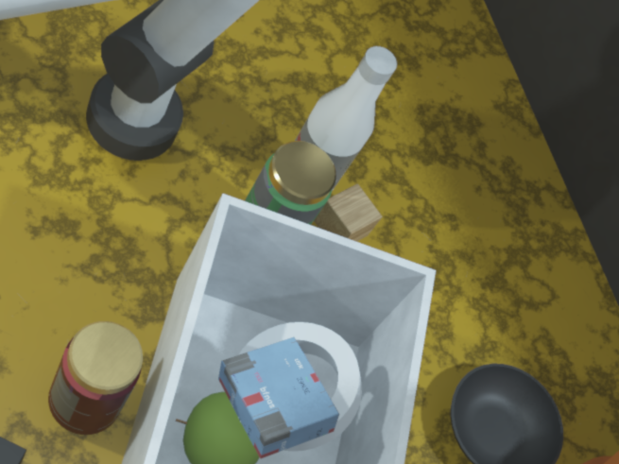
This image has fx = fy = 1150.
**How far is the box @ x=278, y=397 from where the picture was taken?**
Around 36.2 inches.

**Tell me how far into the scene the bowl @ x=507, y=423 sits, measured from the camera.**
The camera is 45.6 inches from the bowl @ x=507, y=423.

**Give me the range from the camera to the cube @ x=349, y=214.**
Roughly 45.9 inches.

**Which of these two is further from the camera: the jar @ x=94, y=377, the point at x=243, y=189?**
I'd go with the point at x=243, y=189.

**Which one is less deep in the scene, the point at x=429, y=438 or the point at x=7, y=461?**
The point at x=7, y=461, by the look of it.

**Distance of the point at x=183, y=312 from the lens?**
Estimated at 37.3 inches.

**Report the depth value at the point at x=486, y=380.**
Roughly 45.6 inches from the viewpoint.

